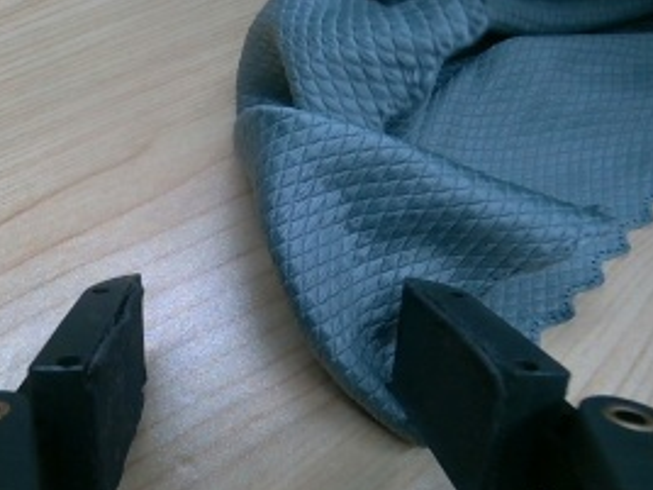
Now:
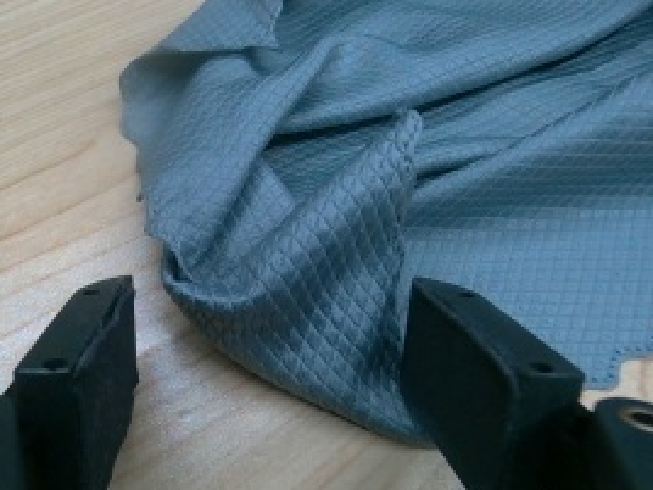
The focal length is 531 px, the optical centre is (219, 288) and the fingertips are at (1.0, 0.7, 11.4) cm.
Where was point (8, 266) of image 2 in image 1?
[71, 268]
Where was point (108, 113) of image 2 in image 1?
[162, 116]
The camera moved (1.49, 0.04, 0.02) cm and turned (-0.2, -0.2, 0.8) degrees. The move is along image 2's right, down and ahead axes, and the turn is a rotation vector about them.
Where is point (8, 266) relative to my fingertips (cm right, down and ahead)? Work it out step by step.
Match in image 1: (71, 268)
Lens distortion: small
Without the rotation = (71, 268) rotated by (0.2, 0.2, -0.8) degrees = (73, 268)
Shift in x = 73 - 8 = 65 px
Pixels from centre = 73 - 219 = -146 px
Depth = (focal length * move right - pixels from centre * move ahead) / shift = (531 * 1.49 - (-146) * 0.02) / 65 = (791.19 - (-2.92)) / 65 = 794.11 / 65 = 12.2 cm
Right of the camera = (x - centre x) * depth / focal length = (8 - 219) * 12.2 / 531 = -4.8 cm
Down from the camera = (y - centre y) * depth / focal length = (266 - 288) * 12.2 / 531 = -0.5 cm
From the fingertips = (right, down, depth) - fingertips = (-4.8, -0.5, 12.2) - (1.0, 0.7, 11.4) = (-5.8, -1.2, 0.8) cm
Between the fingers? no
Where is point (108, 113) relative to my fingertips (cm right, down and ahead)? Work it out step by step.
Match in image 1: (162, 116)
Lens distortion: small
Without the rotation = (162, 116) rotated by (0.2, 0.2, -0.8) degrees = (161, 115)
Shift in x = 161 - 108 = 53 px
Pixels from centre = 161 - 219 = -58 px
Depth = (focal length * move right - pixels from centre * move ahead) / shift = (531 * 1.49 - (-58) * 0.02) / 53 = (791.19 - (-1.16)) / 53 = 792.35 / 53 = 15.0 cm
Right of the camera = (x - centre x) * depth / focal length = (108 - 219) * 15.0 / 531 = -3.1 cm
Down from the camera = (y - centre y) * depth / focal length = (113 - 288) * 15.0 / 531 = -4.9 cm
From the fingertips = (right, down, depth) - fingertips = (-3.1, -4.9, 15.0) - (1.0, 0.7, 11.4) = (-4.1, -5.6, 3.6) cm
Between the fingers? no
